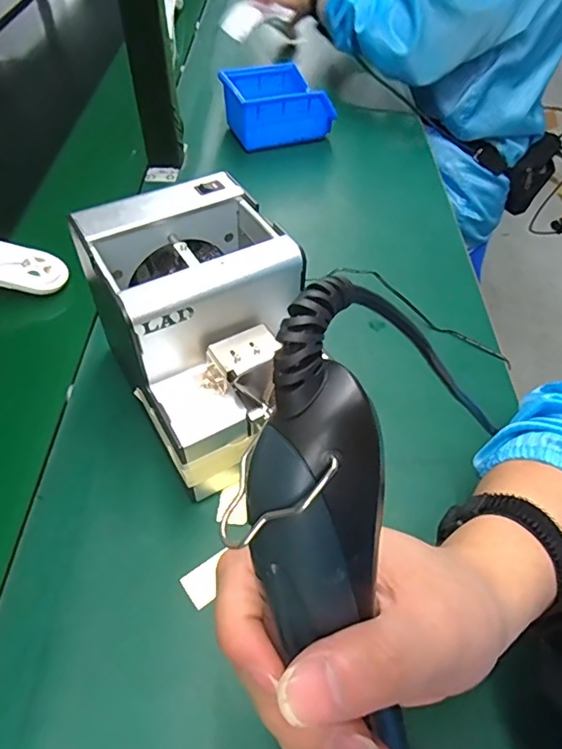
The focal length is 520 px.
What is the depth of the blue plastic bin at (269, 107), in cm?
73.9
